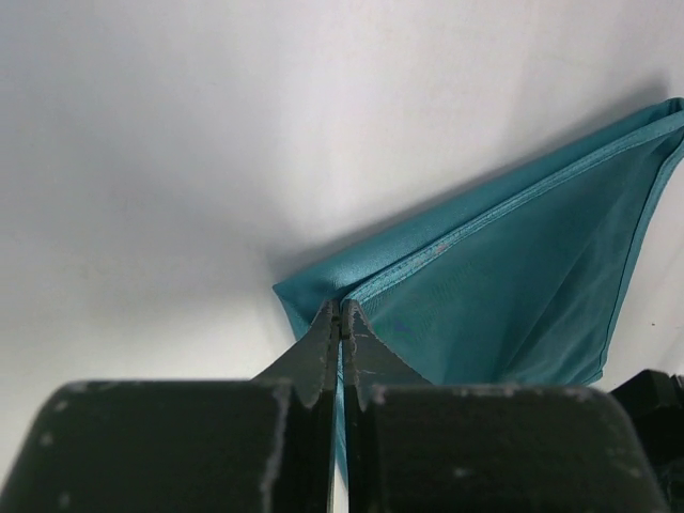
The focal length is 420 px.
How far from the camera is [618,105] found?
20.9 centimetres

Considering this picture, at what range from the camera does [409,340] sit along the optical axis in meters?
0.20

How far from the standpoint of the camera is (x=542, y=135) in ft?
0.63

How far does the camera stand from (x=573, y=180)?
0.684 feet

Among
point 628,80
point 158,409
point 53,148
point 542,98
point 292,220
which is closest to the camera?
point 158,409

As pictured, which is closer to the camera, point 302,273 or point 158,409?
point 158,409

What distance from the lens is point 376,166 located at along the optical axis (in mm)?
153

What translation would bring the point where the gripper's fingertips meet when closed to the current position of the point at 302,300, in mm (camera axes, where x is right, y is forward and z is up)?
(-14, 9, 2)

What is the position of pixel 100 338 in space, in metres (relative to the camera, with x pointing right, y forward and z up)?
(-0.077, 0.130, -0.025)

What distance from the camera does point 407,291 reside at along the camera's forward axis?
185 millimetres

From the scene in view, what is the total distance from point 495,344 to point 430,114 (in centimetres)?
15.4

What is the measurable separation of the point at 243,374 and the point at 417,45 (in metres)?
0.14

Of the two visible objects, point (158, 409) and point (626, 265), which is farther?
point (626, 265)

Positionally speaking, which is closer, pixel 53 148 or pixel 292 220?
pixel 53 148

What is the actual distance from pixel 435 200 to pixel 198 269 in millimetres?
99

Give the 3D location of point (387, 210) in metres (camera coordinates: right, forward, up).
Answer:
(0.016, 0.165, 0.020)

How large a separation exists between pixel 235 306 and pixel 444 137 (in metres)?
0.10

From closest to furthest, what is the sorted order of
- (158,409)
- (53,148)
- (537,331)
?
(158,409)
(53,148)
(537,331)

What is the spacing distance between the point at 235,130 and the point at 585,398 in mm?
114

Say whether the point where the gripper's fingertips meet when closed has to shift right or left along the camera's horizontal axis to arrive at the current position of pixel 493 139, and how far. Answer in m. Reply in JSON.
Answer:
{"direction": "right", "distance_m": 0.064}

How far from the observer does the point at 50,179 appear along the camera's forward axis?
10.5cm

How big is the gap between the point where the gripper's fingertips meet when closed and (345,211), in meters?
0.04

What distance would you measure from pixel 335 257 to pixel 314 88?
61 millimetres

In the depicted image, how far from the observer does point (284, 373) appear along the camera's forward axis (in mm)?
84

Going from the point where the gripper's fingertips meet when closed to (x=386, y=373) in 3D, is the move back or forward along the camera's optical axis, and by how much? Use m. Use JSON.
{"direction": "back", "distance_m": 0.065}

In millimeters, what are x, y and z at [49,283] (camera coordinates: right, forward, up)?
(-83, 116, -7)

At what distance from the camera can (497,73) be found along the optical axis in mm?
161
